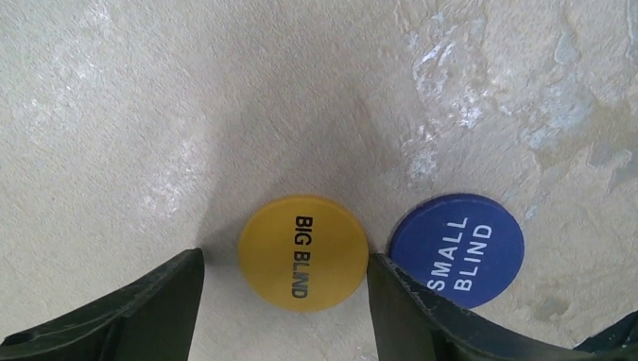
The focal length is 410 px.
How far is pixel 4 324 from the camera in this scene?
0.164 meters

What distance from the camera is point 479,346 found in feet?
0.225

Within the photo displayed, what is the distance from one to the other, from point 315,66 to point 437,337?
3.40 inches

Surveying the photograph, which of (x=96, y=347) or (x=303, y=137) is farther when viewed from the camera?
(x=303, y=137)

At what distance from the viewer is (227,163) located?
0.139 m

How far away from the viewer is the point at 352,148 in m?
0.137

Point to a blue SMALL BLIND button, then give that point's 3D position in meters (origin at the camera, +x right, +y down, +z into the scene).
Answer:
(456,249), at (0.049, 0.025, 0.147)

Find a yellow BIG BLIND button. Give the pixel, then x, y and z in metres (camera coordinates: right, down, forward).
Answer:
(303,252), at (-0.005, 0.026, 0.144)

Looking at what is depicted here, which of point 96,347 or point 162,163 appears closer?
point 96,347

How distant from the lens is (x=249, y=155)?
0.452 ft

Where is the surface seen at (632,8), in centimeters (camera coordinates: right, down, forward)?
(9.1, -5.0, 12.2)

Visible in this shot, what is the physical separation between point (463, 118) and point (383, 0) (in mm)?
45

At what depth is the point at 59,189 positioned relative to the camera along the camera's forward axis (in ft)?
0.467

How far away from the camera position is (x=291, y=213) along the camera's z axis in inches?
5.54

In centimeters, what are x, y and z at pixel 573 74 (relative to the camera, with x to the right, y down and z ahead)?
(7.8, -3.3, 12.9)

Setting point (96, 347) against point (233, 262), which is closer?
point (96, 347)

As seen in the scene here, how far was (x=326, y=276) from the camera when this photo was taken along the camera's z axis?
14.7 centimetres

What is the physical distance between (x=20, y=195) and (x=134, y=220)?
0.138 ft

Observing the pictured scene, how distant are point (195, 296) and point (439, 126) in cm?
9.8
